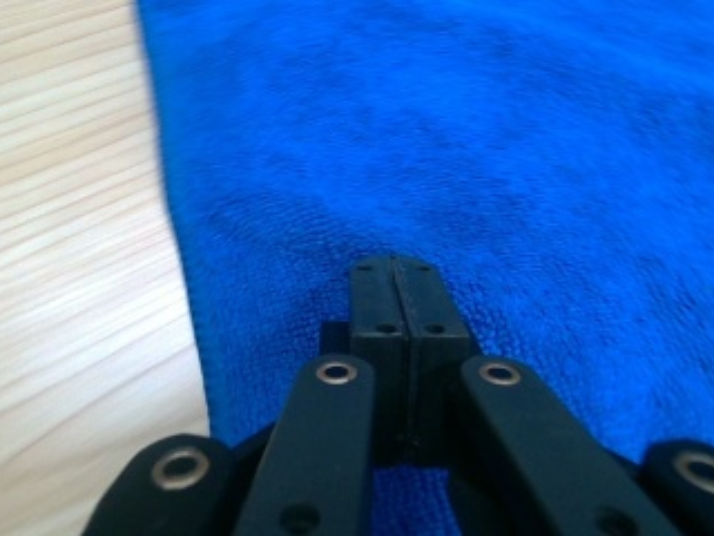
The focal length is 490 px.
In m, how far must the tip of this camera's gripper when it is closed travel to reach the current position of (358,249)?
0.025

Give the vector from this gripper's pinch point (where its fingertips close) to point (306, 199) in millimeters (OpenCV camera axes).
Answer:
(-21, -27, 27)

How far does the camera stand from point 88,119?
15.8cm

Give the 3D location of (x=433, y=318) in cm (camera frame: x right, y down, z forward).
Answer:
(1.3, 0.9, 8.5)

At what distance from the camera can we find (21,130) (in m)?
0.153

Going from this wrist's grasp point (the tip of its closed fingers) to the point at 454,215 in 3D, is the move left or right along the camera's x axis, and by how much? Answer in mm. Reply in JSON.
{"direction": "right", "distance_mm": 24}

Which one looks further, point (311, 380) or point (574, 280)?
point (574, 280)

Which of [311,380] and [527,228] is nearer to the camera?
[311,380]

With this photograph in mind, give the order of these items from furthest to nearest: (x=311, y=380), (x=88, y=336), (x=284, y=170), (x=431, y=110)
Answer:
(x=431, y=110) → (x=284, y=170) → (x=88, y=336) → (x=311, y=380)

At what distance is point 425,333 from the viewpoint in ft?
0.260

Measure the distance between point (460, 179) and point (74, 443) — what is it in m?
0.133

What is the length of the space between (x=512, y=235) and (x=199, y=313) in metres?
0.094

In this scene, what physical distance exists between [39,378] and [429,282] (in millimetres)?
102

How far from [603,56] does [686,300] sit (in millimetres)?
99

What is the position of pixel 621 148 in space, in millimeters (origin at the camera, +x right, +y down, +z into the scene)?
(92, -42, 170)

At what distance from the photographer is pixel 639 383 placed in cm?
12.6

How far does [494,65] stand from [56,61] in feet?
0.515

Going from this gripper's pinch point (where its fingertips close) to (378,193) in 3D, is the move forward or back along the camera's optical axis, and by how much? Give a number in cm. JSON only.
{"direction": "forward", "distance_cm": 3.7}

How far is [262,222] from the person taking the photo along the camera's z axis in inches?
5.29

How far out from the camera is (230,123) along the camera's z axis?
15.8cm

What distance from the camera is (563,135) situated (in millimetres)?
171

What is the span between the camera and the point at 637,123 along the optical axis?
17.4 cm

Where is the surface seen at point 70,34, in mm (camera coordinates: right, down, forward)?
(-105, -86, 173)

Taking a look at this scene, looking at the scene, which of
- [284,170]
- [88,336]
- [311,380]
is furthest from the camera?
[284,170]

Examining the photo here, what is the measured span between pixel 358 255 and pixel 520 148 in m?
0.075

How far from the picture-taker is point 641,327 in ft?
0.444

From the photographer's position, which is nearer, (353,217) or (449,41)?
(353,217)
